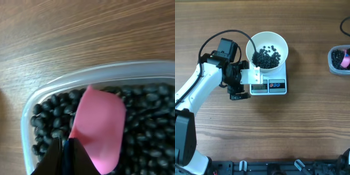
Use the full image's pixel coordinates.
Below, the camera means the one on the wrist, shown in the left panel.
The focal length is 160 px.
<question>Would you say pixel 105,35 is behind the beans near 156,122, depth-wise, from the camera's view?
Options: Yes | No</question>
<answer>Yes</answer>
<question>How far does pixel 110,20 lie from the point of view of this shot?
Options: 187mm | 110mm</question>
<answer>187mm</answer>
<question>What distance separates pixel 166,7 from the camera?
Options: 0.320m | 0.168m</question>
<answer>0.168m</answer>
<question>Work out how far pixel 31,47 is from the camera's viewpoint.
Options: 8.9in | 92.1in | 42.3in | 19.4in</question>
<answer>8.9in</answer>
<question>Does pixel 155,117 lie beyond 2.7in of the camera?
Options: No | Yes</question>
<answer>Yes</answer>
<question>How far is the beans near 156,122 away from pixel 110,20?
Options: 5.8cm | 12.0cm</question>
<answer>12.0cm</answer>
